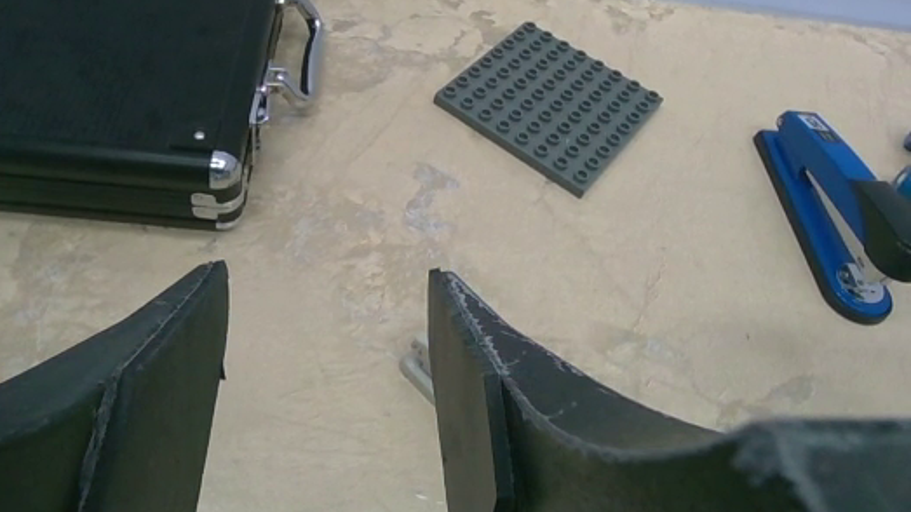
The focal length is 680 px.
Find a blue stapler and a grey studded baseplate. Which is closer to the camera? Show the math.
Blue stapler: at (850, 218), depth ≈ 41.2 cm
Grey studded baseplate: at (537, 96), depth ≈ 50.5 cm
Depths: 41.2 < 50.5
Closer: blue stapler
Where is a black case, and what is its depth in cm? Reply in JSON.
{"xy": [96, 80], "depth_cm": 40.3}
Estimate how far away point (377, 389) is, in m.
0.361
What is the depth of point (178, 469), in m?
0.105
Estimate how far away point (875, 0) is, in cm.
62.5
